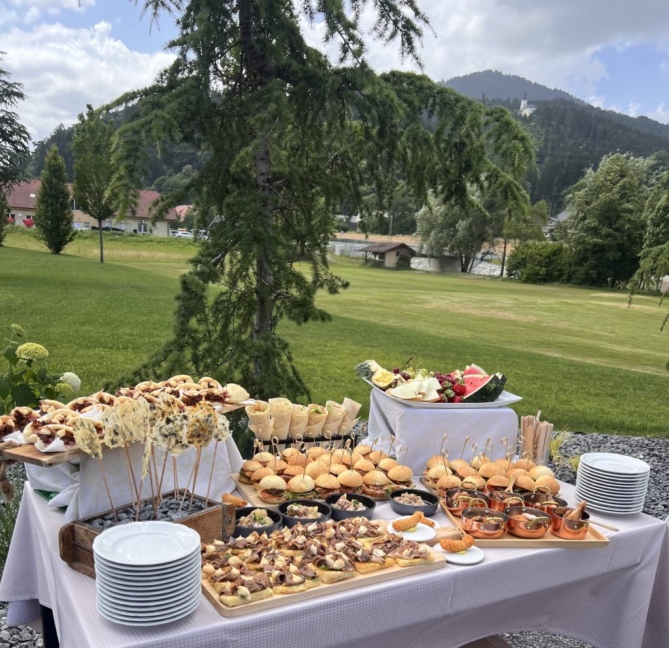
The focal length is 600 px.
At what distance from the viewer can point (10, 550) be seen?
9.34 feet

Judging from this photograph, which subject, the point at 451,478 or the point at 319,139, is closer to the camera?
the point at 451,478

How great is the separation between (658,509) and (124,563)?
5.35 meters

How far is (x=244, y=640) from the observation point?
1886 mm

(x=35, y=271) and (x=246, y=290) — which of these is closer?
(x=246, y=290)

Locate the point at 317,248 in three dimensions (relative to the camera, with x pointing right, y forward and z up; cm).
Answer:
(-17, 604, 75)

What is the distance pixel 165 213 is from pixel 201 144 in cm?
69

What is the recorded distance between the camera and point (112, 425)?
6.98 feet

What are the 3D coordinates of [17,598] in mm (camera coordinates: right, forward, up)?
(-1525, 2895, -1322)

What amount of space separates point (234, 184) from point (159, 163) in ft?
3.71

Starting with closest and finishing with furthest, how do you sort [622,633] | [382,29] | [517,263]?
1. [622,633]
2. [382,29]
3. [517,263]

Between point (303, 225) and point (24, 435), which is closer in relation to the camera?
point (24, 435)

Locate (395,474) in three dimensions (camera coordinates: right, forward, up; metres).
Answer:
(0.31, 3.08, -0.77)

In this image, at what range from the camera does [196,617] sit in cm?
189

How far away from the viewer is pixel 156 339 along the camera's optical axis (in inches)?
541

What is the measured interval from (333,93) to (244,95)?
88 centimetres

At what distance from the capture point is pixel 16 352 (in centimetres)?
423

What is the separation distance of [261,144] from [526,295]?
106ft

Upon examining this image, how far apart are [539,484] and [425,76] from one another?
3.79m

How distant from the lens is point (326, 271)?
237 inches

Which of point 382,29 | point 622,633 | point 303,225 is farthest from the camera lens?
point 303,225

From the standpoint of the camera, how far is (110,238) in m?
48.5

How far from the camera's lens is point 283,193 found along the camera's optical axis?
581cm
